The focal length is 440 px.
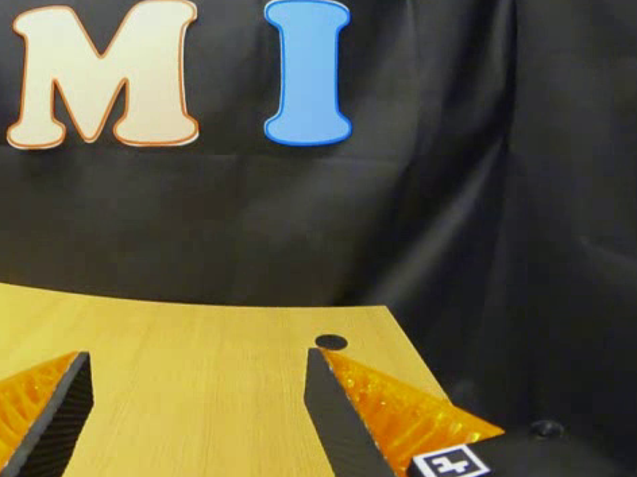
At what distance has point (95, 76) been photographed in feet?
2.165

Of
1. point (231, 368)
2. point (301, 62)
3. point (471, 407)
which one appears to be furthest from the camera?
point (471, 407)

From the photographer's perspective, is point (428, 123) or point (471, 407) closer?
point (428, 123)

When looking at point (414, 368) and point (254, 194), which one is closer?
point (414, 368)

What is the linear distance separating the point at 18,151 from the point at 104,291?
1.200 ft

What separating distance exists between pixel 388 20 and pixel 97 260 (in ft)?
2.648

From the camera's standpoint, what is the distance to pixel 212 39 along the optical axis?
2.315 feet

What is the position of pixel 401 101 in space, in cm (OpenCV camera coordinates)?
(17.8, -30.0, 82.2)

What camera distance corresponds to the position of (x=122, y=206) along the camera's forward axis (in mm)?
750

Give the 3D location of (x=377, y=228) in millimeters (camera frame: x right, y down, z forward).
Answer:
(121, -21, 886)

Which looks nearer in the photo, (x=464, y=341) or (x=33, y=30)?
(x=33, y=30)

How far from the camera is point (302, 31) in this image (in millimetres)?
740

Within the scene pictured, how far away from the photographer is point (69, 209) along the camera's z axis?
2.376ft

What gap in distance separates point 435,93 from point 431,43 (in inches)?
4.74

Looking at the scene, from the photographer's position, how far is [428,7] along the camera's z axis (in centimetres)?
78.4

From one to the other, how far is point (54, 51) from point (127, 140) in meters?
0.251

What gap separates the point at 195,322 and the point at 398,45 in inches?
28.21

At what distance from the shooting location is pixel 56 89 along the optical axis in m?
0.650

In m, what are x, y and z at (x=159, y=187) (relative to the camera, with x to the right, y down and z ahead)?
(-0.292, -0.104, 0.759)

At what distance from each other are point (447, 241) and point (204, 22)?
727mm

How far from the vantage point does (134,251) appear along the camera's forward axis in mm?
782

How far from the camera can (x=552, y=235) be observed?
0.826 metres

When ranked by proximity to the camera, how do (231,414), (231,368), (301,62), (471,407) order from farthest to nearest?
(471,407) → (301,62) → (231,368) → (231,414)
